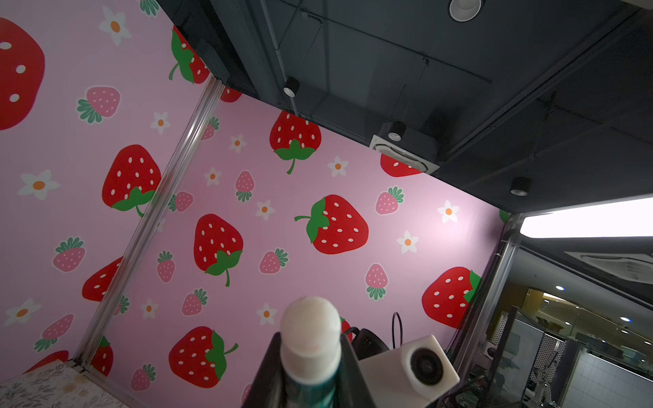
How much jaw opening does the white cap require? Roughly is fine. 17 millimeters
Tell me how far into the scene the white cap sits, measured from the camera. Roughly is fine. 66 millimeters
